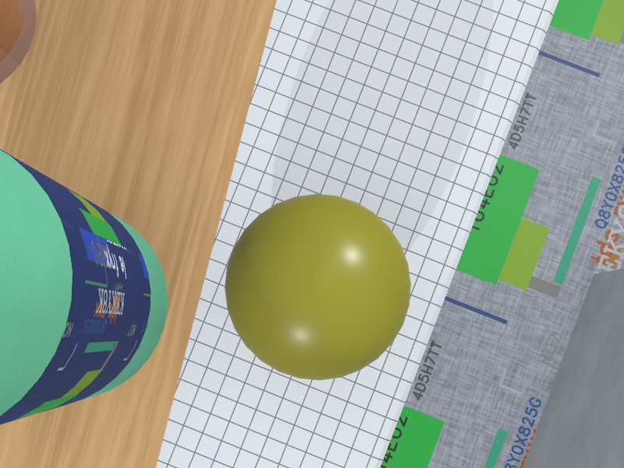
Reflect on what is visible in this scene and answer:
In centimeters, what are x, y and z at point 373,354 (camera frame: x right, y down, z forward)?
(2.1, 4.2, 32.9)

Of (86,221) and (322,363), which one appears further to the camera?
(322,363)

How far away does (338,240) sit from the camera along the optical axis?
0.316 meters

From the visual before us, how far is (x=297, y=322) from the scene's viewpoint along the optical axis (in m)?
0.313

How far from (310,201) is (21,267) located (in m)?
0.153

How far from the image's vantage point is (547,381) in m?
1.257

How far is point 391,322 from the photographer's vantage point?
325mm

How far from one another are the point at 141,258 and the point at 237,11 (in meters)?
0.117

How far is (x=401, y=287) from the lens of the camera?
1.074 ft

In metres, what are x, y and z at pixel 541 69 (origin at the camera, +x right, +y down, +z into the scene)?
(0.313, -0.225, 1.300)

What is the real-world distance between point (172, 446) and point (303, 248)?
0.109 meters

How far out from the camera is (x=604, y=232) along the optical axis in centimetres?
127.7

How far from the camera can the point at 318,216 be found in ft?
1.056

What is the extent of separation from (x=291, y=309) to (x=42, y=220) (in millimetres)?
118

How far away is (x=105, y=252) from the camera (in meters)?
0.271

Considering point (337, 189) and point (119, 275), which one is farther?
point (337, 189)

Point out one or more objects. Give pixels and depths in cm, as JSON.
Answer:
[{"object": "ball", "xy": [317, 287], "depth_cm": 31.1}]

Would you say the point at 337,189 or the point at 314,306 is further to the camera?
the point at 337,189
